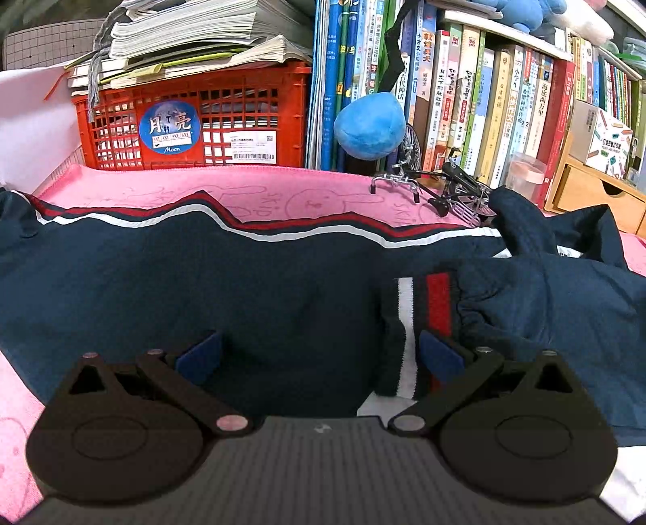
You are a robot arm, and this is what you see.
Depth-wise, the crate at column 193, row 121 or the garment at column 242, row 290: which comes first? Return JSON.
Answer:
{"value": "garment"}
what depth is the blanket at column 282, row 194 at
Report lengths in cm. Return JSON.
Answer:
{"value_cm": 29.3}
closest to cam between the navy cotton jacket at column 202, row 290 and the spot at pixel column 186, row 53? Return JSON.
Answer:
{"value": "navy cotton jacket at column 202, row 290"}
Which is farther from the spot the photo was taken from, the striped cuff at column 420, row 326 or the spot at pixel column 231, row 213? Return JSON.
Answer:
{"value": "spot at pixel column 231, row 213"}
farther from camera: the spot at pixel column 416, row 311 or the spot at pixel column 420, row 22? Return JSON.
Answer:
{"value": "spot at pixel column 420, row 22"}
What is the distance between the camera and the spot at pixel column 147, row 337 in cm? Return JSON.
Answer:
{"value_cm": 14.5}
